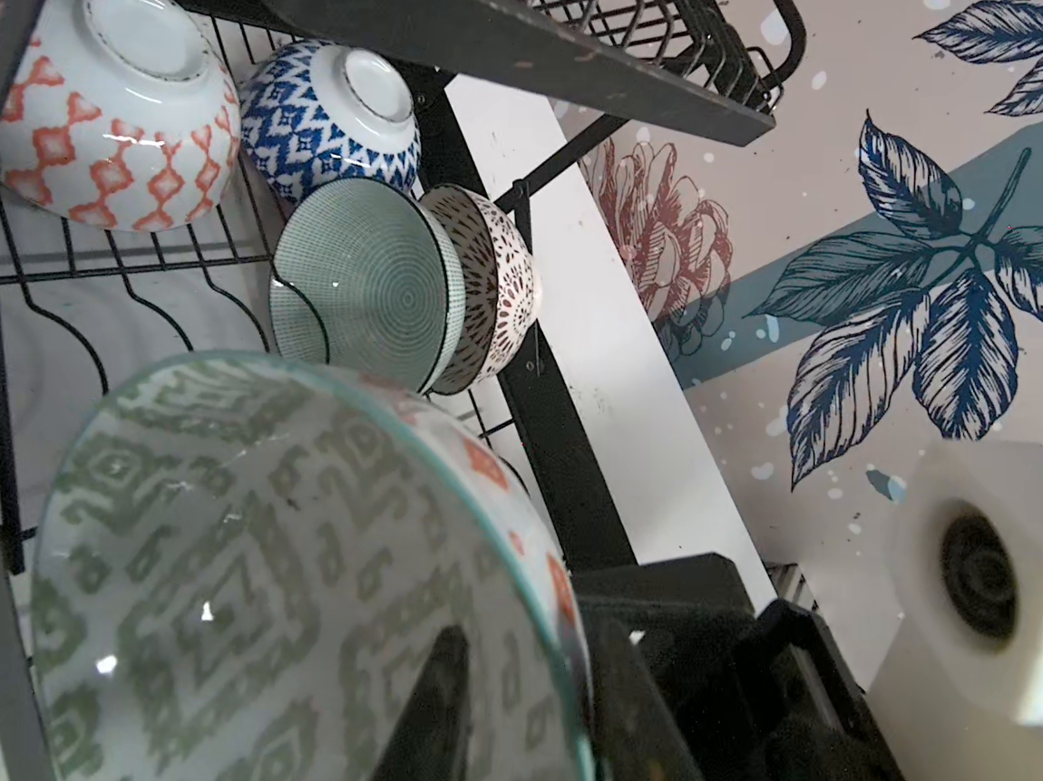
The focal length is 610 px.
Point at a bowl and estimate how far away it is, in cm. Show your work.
Position in the image: (118, 140)
Opposite edges: (85, 223), (172, 1)
Apparent size = √((172 − 85)² + (223 − 1)²) = 238 px
Real size ≈ 9.6 cm
Distance = focal length × real size ÷ apparent size = 610 × 9.6 ÷ 238 = 24.6 cm
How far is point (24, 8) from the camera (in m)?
0.133
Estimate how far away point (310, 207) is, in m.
0.314
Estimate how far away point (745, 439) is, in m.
0.706
